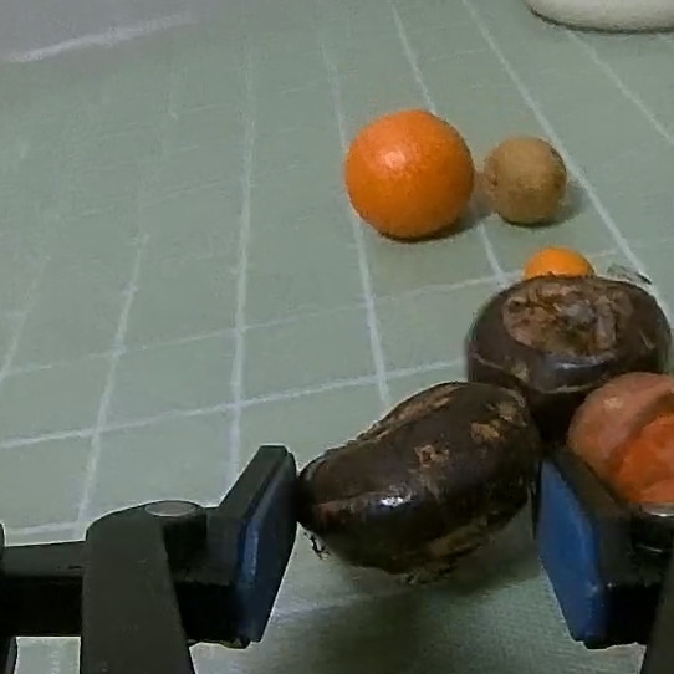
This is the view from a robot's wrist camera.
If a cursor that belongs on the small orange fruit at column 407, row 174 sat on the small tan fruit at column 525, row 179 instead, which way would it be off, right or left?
right
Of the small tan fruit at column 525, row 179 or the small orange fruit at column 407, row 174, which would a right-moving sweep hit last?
the small tan fruit
